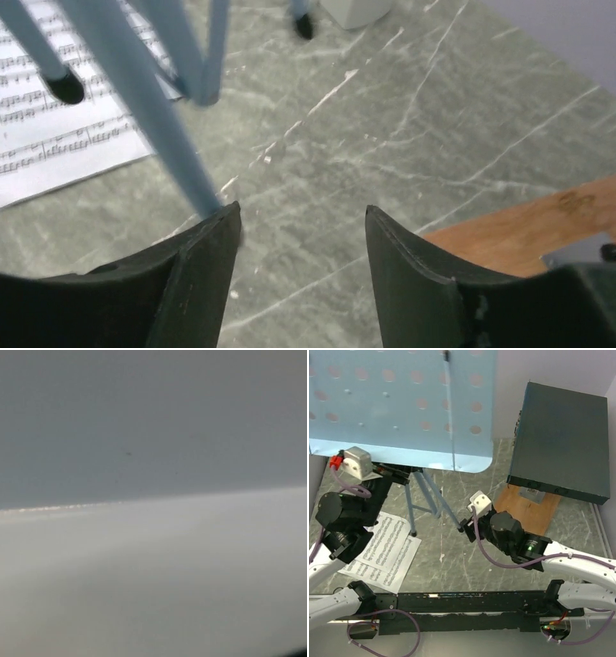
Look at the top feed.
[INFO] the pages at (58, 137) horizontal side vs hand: left
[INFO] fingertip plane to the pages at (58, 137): 0.15 m
